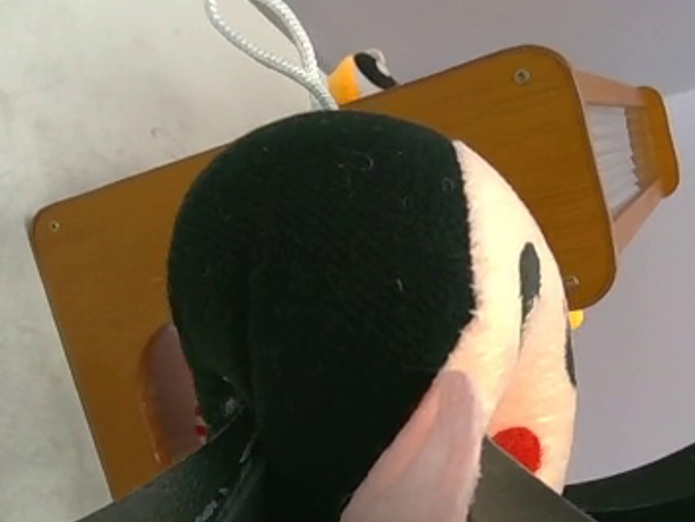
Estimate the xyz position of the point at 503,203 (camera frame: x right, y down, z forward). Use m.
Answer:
(0.025, -0.009, 0.125)

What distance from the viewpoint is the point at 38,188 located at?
0.459 m

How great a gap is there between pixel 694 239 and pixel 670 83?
18.3 cm

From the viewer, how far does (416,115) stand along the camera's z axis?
0.331 m

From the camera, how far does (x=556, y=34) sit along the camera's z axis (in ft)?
2.623

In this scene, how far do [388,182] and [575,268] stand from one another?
8.63 inches

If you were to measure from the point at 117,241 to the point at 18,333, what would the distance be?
75 millimetres

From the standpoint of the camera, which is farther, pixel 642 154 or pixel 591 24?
pixel 591 24

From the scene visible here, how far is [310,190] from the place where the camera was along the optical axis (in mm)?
111

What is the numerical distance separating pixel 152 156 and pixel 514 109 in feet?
1.024

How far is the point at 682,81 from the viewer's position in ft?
2.870

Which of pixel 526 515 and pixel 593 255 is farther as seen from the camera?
pixel 593 255

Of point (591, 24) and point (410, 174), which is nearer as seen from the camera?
point (410, 174)

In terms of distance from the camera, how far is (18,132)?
455mm

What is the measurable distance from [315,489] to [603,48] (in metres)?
0.809

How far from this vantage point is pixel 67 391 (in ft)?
1.455

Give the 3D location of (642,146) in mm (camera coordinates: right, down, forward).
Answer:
(279, -108, 720)

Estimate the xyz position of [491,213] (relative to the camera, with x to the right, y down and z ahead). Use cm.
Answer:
(2.3, -0.7, 12.1)

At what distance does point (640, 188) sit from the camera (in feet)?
2.007

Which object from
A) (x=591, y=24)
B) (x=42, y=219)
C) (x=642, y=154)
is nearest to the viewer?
(x=42, y=219)

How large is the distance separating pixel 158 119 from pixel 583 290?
36.0cm

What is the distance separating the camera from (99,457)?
0.450 m

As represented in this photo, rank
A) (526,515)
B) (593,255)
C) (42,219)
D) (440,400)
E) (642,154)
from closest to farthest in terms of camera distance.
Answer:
(526,515) → (440,400) → (593,255) → (42,219) → (642,154)
